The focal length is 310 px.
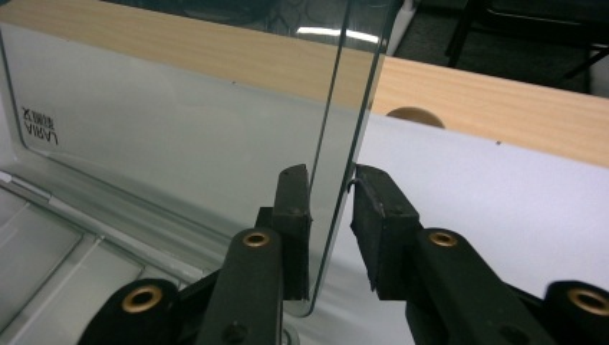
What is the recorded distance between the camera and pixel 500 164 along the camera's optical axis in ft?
0.627

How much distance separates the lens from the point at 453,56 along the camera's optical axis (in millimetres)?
862

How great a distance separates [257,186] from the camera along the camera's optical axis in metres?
0.195

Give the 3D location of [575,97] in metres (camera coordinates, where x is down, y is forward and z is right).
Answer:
(-0.061, 0.253, 0.221)

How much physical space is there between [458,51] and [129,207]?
91.4cm

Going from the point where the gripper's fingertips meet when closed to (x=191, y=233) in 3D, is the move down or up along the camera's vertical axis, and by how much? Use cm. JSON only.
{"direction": "down", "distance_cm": 2.9}

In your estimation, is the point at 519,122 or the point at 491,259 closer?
the point at 491,259

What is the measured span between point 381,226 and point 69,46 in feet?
1.223

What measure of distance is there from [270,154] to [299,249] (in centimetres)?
13.7

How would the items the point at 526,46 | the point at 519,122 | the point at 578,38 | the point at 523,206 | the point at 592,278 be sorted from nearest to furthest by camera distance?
the point at 592,278, the point at 523,206, the point at 519,122, the point at 578,38, the point at 526,46

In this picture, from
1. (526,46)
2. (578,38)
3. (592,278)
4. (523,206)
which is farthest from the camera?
(526,46)

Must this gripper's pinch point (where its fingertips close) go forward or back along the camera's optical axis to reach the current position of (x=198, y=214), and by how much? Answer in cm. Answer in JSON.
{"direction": "forward", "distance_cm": 7.3}

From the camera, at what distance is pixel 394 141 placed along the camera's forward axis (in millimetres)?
209

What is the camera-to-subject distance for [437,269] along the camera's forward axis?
0.198ft

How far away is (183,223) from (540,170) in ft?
0.708

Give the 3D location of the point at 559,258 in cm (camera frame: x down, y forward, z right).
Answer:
(4.4, 15.9, 13.1)

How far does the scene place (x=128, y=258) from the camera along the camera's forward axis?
160mm

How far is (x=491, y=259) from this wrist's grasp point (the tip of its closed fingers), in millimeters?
109

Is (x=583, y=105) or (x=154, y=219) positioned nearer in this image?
(x=154, y=219)

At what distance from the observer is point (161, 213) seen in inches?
7.34

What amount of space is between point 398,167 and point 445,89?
117 mm

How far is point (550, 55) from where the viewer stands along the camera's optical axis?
122.1cm

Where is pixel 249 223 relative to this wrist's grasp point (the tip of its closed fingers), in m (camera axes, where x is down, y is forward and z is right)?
(0.023, 0.068, -0.040)

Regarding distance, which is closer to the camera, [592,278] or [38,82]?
[592,278]

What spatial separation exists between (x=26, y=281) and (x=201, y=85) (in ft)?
0.554

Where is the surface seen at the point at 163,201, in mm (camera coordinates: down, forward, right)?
(19, 192, -87)

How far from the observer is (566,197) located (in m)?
0.176
